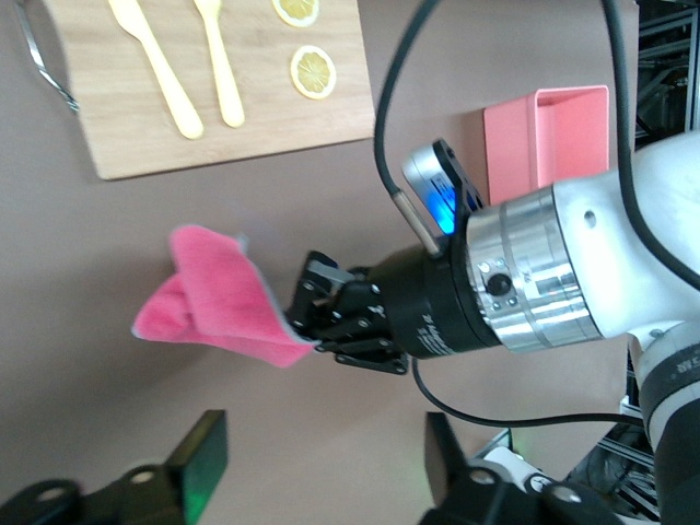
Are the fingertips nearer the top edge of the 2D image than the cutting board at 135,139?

No.

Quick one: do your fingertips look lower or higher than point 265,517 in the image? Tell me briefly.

The fingertips are higher in the image.

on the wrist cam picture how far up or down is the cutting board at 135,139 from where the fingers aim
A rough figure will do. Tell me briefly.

Roughly 16 centimetres up.

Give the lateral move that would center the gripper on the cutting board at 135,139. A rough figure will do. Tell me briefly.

My estimate is 20 centimetres to the left.

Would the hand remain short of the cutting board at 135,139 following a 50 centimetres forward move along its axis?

no

